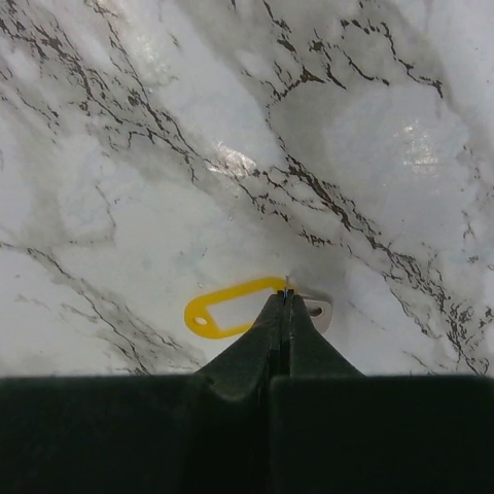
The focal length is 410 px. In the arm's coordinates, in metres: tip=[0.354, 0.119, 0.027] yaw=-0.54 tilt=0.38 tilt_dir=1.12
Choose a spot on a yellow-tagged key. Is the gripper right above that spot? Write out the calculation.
Yellow-tagged key: at (218, 312)
Going straight down, the gripper lands at: (288, 284)
Error right in the picture ≈ -0.029 m
Error up in the picture ≈ -0.015 m
Picture right, in the arm's axes = (cos(yaw), sin(yaw)) = (cos(-0.54), sin(-0.54)) = (0.858, -0.514)
Picture up, in the arm's axes = (-sin(yaw), cos(yaw)) = (0.514, 0.858)
Move = error right × picture right + error up × picture up = -0.029 × (0.858, -0.514) + (-0.015) × (0.514, 0.858) = (-0.033, 0.002) m
New position = tip + move = (0.354, 0.119) + (-0.033, 0.002) = (0.321, 0.121) m
Distance to move = √((-0.033)² + 0.002²) = 0.033 m
Lined up (within 0.02 m)? 0.033 ≥ 0.02, so no
